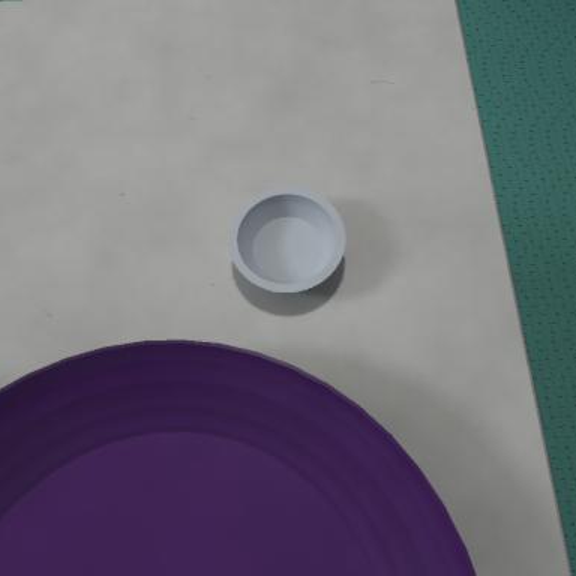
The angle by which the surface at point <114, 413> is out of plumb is 61°.
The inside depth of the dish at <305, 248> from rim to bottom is 1.3 centimetres.
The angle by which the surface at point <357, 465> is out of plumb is 58°.
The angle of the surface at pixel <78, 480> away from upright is 90°.
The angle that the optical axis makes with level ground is 69°.
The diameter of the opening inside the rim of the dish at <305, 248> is 5.3 centimetres.
